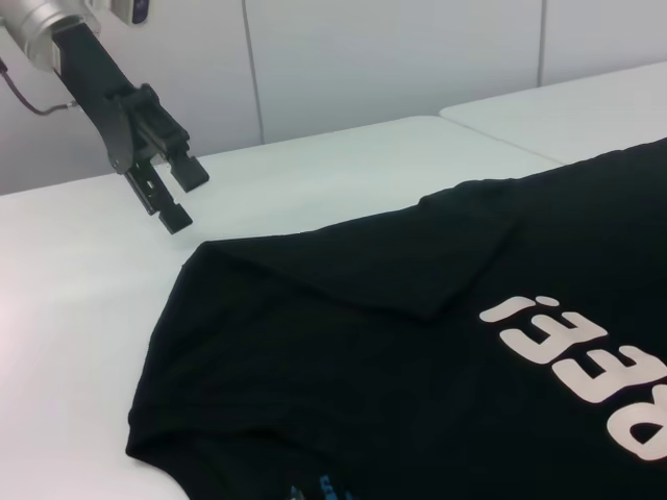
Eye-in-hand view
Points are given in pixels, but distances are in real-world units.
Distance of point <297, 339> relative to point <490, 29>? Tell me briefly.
The distance from point <490, 29> to point <297, 339> is 0.610 meters.
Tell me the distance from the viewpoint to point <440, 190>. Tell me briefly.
Looking through the camera, point <440, 190> is about 0.569 meters away.
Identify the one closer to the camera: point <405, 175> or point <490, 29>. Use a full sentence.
Of point <405, 175> and point <490, 29>, the one in front from the camera's view is point <405, 175>.
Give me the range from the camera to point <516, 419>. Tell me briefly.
The depth of point <516, 419> is 0.301 meters.
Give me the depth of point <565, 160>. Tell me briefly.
In camera coordinates, point <565, 160> has a depth of 0.608 meters.
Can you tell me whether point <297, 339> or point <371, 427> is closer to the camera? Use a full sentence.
Weighing point <297, 339> against point <371, 427> for camera distance, the nearer is point <371, 427>.
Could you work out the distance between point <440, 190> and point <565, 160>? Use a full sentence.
The vector from point <440, 190> to point <565, 160> has a length of 0.135 meters.
